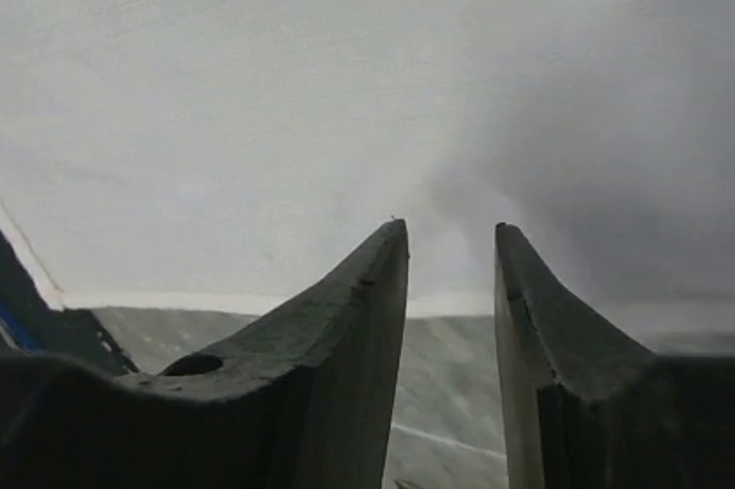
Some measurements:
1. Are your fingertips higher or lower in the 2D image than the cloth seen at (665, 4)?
Lower.
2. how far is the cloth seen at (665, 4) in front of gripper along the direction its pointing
~30 millimetres.
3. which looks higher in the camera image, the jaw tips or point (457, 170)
Point (457, 170).
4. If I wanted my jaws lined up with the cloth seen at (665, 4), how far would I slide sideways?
Right by 43 millimetres.
